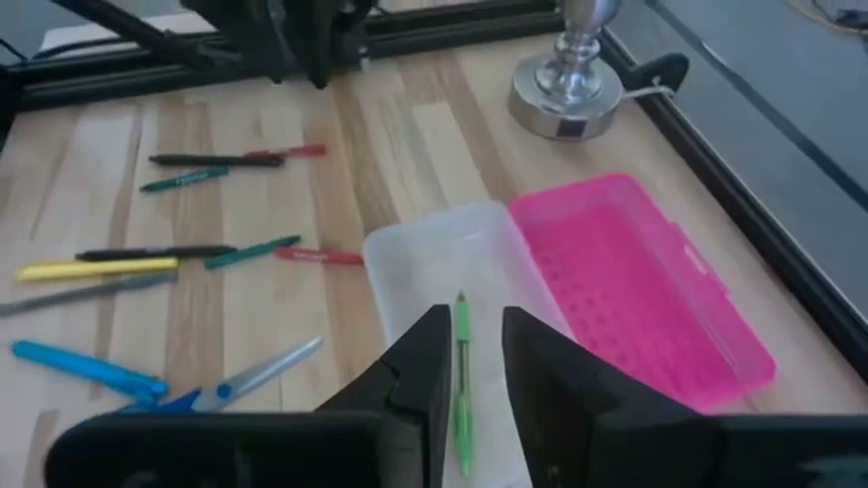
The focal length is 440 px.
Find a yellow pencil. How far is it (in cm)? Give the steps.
Position in the image: (49, 270)
Edge pixels: (18, 272), (177, 265)
Size in pixels = sqrt((177 - 18)^2 + (272 - 265)^2) = 159 px
Real size: about 13.5 cm
Depth = focal length * real size / size in pixels = 440 * 13.5 / 159 = 37.4 cm
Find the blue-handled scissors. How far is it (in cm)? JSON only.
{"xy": [209, 399], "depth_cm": 32.9}
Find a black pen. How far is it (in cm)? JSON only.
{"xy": [187, 251], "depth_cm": 40.1}
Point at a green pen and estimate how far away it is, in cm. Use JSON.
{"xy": [197, 176], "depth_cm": 45.8}
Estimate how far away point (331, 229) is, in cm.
42.4
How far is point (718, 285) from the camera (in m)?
0.359
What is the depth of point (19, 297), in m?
0.379
